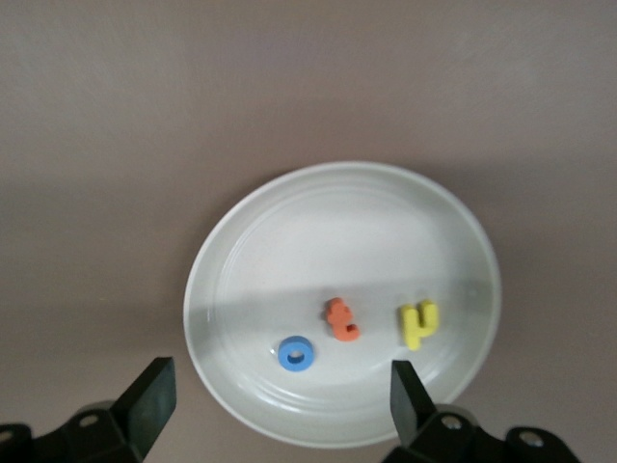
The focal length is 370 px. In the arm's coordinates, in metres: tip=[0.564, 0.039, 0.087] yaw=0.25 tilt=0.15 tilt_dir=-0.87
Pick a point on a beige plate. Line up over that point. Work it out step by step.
Beige plate: pixel (241, 251)
Going straight down, the gripper lands at: (284, 290)
Offset right in the picture ≈ -0.027 m
Offset up in the picture ≈ 0.029 m
Picture right, in the arm's axes = (cos(yaw), sin(yaw)) = (cos(0.25), sin(0.25)) = (0.969, 0.247)
Picture up, in the arm's axes = (-sin(yaw), cos(yaw)) = (-0.247, 0.969)
Move = offset right * picture right + offset up * picture up = -0.027 * (0.969, 0.247) + 0.029 * (-0.247, 0.969) = (-0.033, 0.021) m
Target = tip + move = (0.564, 0.039) + (-0.033, 0.021) = (0.531, 0.060) m
Distance to move = sqrt((-0.033)^2 + 0.021^2) = 0.039 m
Lined up before the move (within 0.02 m)? 0.039 >= 0.02, so no
